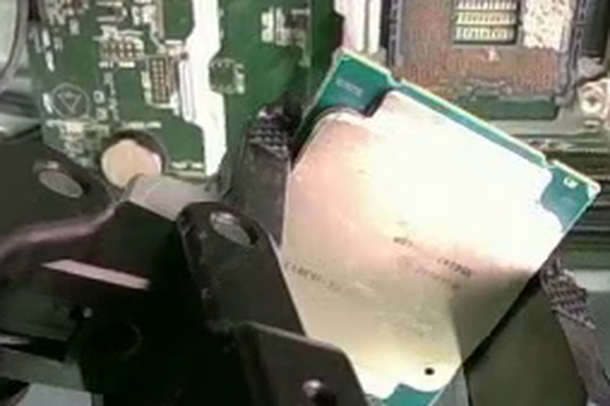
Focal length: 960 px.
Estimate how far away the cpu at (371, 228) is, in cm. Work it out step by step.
True size ≈ 4.2 cm
Edges: (286, 181), (511, 306)
Size in pixels = √((511 − 286)² + (306 − 181)²) = 257 px
Distance from the camera = focal length × true size / size in pixels = 960 × 4.2 / 257 = 15.7 cm
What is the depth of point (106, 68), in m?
0.30
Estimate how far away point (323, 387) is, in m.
0.09
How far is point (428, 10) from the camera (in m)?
0.29
